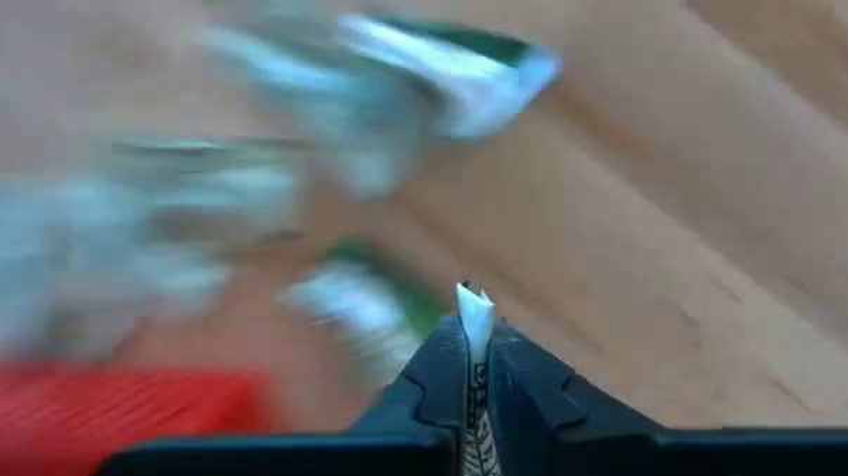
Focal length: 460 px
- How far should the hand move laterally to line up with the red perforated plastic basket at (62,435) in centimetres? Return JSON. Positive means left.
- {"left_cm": 10.6}
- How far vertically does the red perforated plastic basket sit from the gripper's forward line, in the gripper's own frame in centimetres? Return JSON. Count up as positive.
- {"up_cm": -2.8}
